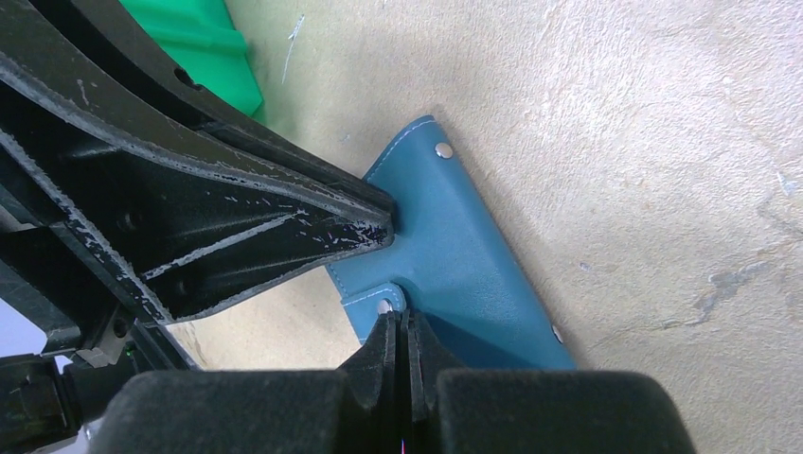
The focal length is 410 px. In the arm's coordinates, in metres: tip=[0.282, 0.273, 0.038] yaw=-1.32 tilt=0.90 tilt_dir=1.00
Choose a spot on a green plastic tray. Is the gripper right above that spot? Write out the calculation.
Green plastic tray: at (187, 24)
Spot straight below the gripper: (426, 295)
Offset right in the image ≈ -0.131 m
Offset up in the image ≈ 0.116 m
Image right, in the arm's axes = (cos(yaw), sin(yaw)) = (cos(-1.32), sin(-1.32)) = (0.248, -0.969)
Image up, in the arm's axes = (-sin(yaw), cos(yaw)) = (0.969, 0.248)
Move = offset right * image right + offset up * image up = -0.131 * (0.248, -0.969) + 0.116 * (0.969, 0.248) = (0.080, 0.156) m
Goal = tip + move = (0.282, 0.273) + (0.080, 0.156) = (0.362, 0.429) m
Distance to move = sqrt(0.080^2 + 0.156^2) = 0.175 m
Lined up (within 0.02 m)? 0.175 >= 0.02, so no
